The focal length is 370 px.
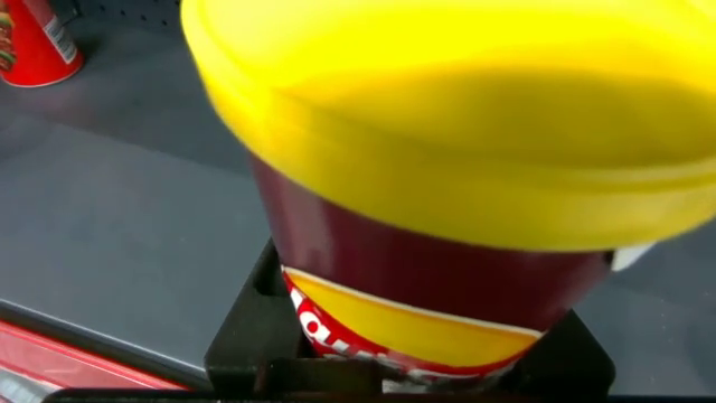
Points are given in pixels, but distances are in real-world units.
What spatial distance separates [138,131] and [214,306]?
179 mm

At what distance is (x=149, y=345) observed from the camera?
0.679ft

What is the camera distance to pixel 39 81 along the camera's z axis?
325 mm

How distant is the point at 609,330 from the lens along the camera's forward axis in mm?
241

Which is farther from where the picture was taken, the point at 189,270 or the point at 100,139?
the point at 100,139

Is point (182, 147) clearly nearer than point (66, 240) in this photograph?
No

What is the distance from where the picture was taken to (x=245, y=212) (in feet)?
0.89

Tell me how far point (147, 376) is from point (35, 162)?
0.20 meters

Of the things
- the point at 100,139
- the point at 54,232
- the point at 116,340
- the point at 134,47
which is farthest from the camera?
the point at 134,47

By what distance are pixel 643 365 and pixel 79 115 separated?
0.46 m

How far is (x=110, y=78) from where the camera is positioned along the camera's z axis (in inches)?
13.71

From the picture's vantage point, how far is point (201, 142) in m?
0.31

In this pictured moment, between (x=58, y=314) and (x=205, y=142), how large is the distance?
0.512ft

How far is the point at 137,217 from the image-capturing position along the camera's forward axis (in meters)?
0.26

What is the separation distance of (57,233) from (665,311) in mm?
414

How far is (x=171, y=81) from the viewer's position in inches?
13.96

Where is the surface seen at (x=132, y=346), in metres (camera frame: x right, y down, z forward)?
(-0.127, 0.081, 0.206)

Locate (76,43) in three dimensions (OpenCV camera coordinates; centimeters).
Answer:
(-28.7, -16.2, 37.3)

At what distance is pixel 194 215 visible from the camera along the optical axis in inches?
10.39

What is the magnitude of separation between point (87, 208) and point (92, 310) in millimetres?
81

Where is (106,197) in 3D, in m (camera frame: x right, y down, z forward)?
(-0.183, -0.003, 0.266)

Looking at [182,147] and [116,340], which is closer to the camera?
[116,340]

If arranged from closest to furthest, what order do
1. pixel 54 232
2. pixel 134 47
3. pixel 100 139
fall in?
pixel 54 232 → pixel 100 139 → pixel 134 47
